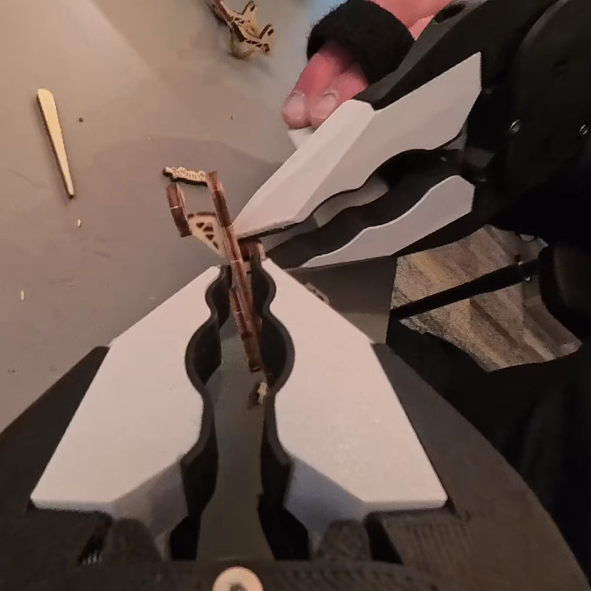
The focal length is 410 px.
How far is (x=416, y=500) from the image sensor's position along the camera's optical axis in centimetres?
6.5

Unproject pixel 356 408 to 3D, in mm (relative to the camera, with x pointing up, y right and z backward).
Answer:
(-22, 11, -81)

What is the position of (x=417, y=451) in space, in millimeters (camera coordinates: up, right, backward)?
(-27, 20, -73)

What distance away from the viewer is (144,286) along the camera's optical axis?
0.600ft

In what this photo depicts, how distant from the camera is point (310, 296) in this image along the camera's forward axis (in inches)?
4.51

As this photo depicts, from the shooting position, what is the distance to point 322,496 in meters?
0.07

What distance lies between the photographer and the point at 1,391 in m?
0.13

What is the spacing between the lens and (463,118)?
0.531 ft

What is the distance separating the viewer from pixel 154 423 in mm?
72

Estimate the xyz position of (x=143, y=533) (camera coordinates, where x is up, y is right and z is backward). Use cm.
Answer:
(-3.4, -2.2, -5.5)

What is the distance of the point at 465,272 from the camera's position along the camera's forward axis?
82.81 inches

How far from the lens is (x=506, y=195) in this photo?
0.657 feet
